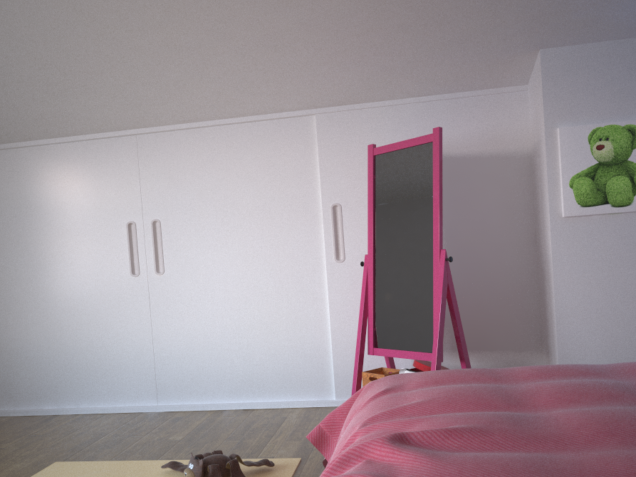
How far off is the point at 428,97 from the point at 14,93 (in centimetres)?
227

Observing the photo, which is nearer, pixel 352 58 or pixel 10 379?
pixel 352 58

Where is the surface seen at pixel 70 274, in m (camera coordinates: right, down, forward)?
(-1.59, 0.23, 3.99)

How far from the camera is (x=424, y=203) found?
316cm

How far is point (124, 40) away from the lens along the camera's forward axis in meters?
2.98

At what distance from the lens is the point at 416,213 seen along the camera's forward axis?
126 inches

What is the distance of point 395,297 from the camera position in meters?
3.27

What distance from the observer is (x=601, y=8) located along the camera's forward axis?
2909 mm

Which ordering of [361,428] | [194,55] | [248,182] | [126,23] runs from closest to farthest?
[361,428], [126,23], [194,55], [248,182]

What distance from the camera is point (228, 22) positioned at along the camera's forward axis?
2.88 m

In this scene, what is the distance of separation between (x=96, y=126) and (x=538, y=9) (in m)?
2.53

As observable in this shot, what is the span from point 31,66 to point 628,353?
328cm

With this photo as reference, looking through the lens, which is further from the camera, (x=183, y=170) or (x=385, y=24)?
(x=183, y=170)

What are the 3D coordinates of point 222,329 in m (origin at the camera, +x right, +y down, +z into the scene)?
(-0.59, 0.56, 3.83)

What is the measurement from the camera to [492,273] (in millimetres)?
3589

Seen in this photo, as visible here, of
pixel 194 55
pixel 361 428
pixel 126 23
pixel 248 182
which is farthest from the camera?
pixel 248 182

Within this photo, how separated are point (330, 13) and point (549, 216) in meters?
1.46

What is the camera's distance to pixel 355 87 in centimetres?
352

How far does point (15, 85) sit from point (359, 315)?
2.19 metres

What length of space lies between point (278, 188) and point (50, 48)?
1.42 metres

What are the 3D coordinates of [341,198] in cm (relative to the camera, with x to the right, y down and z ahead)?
(14, -23, 372)

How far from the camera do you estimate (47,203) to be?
4.02 meters

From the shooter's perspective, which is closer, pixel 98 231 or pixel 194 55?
pixel 194 55
